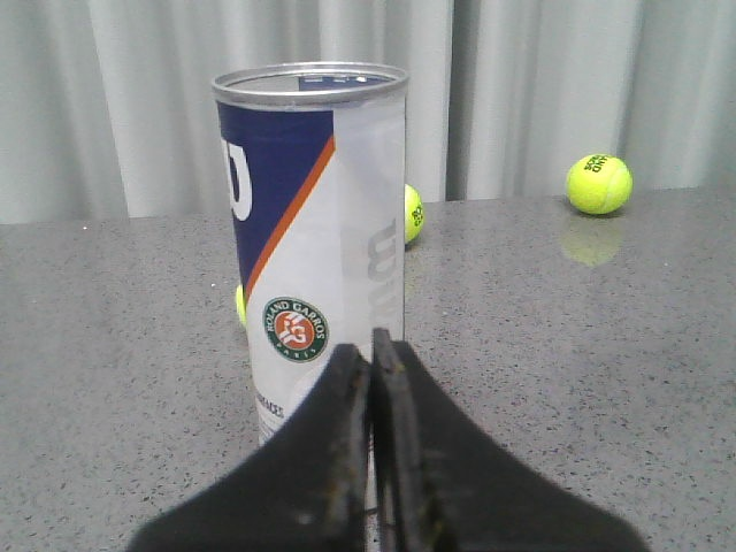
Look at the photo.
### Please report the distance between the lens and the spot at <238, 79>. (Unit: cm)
22.3

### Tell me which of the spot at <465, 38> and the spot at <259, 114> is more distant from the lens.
spot at <465, 38>

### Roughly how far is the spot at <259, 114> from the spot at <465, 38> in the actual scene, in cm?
50.4

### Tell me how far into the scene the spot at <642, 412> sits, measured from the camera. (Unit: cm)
34.4

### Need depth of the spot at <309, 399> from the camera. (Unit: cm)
9.4

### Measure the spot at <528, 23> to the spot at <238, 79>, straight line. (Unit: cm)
51.0

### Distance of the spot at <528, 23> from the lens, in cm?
63.7

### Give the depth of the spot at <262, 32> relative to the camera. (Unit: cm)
59.3

